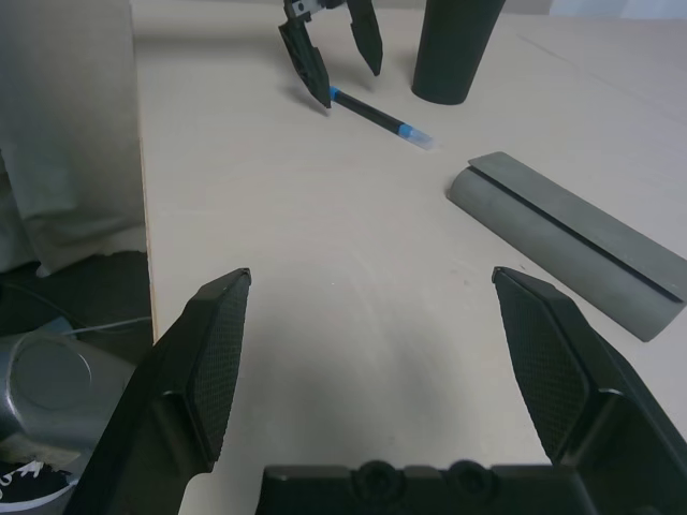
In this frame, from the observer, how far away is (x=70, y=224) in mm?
1149

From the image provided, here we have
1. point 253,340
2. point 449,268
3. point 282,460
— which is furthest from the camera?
point 449,268

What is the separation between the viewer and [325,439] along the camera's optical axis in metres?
0.186

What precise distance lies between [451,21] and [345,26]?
255mm

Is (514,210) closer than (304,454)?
No

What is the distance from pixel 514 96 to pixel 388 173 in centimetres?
25.3

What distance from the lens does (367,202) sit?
12.24 inches

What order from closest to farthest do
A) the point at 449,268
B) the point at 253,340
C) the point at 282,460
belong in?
1. the point at 282,460
2. the point at 253,340
3. the point at 449,268

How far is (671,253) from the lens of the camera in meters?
0.253

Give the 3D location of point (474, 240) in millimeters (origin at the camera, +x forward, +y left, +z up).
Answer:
(295, -94, 11)

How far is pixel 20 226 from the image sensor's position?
1.114 meters

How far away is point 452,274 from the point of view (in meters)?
0.268

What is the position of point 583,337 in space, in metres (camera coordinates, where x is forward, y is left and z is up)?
(0.090, -0.052, -0.017)

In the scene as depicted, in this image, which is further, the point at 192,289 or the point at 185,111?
the point at 185,111

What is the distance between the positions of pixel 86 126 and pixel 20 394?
899 mm

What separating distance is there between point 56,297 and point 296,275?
1.172 meters

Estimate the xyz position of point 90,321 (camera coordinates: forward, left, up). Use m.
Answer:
(1.122, 0.660, -0.170)

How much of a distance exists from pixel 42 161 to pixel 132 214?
0.265 meters

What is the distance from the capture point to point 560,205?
0.282 metres

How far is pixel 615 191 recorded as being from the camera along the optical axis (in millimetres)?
362

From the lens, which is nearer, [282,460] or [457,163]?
[282,460]

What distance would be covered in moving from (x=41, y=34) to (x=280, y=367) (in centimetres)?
100.7

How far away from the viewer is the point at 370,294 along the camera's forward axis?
249mm
